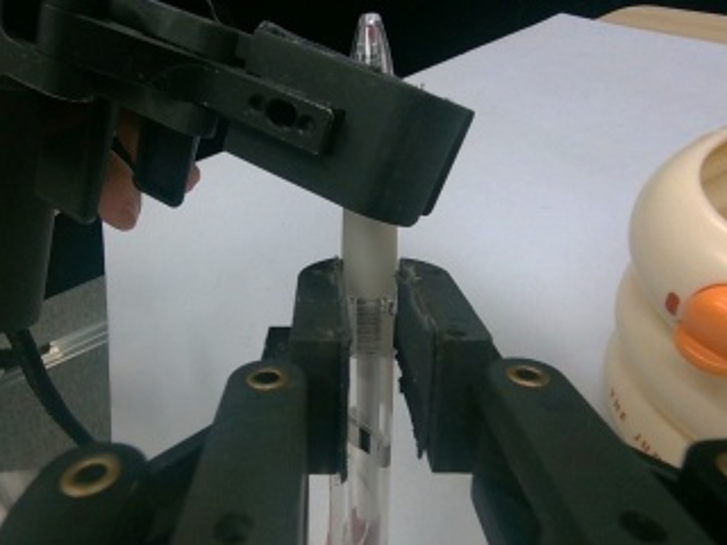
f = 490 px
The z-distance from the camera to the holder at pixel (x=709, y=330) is 113 millimeters.
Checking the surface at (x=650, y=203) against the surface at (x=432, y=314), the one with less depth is the surface at (x=432, y=314).
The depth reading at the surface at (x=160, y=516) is 58 millimeters.
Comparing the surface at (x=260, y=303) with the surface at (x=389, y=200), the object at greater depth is the surface at (x=260, y=303).
